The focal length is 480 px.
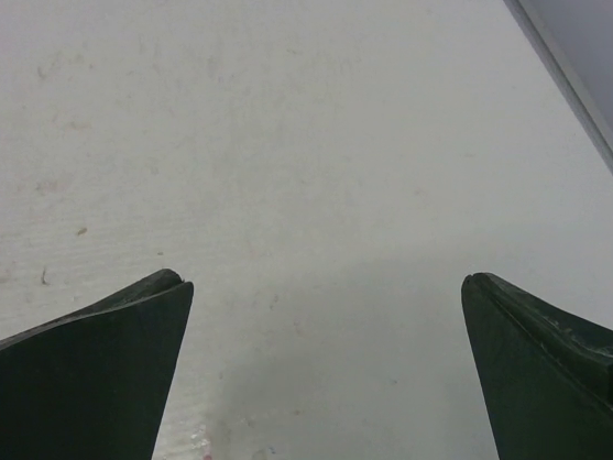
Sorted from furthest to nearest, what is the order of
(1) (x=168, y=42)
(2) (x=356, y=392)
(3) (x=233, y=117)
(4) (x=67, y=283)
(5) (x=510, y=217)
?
1. (1) (x=168, y=42)
2. (3) (x=233, y=117)
3. (5) (x=510, y=217)
4. (4) (x=67, y=283)
5. (2) (x=356, y=392)

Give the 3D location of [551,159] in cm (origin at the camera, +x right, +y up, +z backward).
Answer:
(15.5, 4.5, -29.1)

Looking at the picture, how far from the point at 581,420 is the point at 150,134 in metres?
0.264

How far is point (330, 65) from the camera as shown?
0.323 m

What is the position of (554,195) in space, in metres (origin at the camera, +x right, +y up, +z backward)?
(0.149, 0.021, -0.277)

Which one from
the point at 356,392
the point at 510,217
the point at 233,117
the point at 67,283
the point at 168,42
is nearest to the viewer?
the point at 356,392

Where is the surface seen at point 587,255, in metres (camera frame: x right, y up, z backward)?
(0.157, -0.014, -0.256)

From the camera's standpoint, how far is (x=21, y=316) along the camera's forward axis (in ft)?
0.746

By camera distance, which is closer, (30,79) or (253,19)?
(30,79)

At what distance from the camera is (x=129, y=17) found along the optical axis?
0.337 m

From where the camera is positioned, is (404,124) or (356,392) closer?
(356,392)

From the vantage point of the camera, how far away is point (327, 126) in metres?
0.295

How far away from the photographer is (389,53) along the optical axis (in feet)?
1.090

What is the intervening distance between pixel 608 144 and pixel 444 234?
147 mm

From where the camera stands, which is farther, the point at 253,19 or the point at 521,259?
the point at 253,19

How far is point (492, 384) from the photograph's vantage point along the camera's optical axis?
0.405ft

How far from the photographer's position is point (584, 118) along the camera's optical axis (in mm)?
320

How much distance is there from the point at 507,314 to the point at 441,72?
255 millimetres

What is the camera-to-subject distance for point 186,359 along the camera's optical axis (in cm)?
22.0

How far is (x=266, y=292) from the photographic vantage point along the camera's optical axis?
0.238 m

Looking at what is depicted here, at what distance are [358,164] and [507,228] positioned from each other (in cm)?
9.3

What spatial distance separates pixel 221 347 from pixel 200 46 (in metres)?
0.207

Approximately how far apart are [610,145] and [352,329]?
8.72 inches
